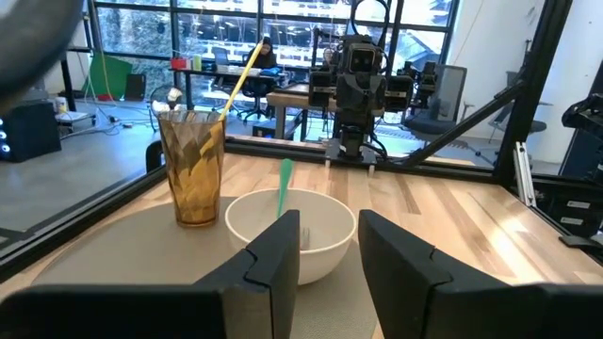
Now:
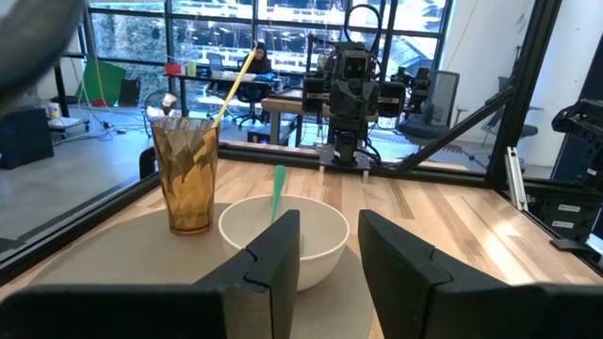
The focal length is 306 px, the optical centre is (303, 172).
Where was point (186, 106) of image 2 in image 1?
[191, 101]
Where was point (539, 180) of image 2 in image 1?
[548, 176]
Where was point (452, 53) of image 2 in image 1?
[460, 47]
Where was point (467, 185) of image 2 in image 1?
[474, 181]
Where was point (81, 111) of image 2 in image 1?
[88, 105]
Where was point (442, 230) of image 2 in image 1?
[449, 225]
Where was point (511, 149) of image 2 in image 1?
[520, 144]
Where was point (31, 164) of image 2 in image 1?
[39, 157]
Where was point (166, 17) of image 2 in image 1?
[171, 11]
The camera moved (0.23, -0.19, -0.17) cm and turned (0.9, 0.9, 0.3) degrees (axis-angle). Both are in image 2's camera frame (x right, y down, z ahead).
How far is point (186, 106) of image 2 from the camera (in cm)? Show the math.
In image 1: (191, 101)
Lens distortion: small
With the camera's turn undone = (191, 101) rotated by (-0.9, -0.9, -0.3) degrees = (186, 106)
Disparity in x = 186 - 186 = 0 px, too small to triangulate
Depth by eye ≈ 428.3 cm
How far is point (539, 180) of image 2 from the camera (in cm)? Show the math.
In image 1: (548, 176)
Lens distortion: small
With the camera's turn undone = (548, 176) rotated by (-0.9, -0.9, -0.3) degrees = (540, 179)
Disparity in x = 540 - 539 = 1 px, too small to triangulate
Depth by eye ≈ 75.4 cm
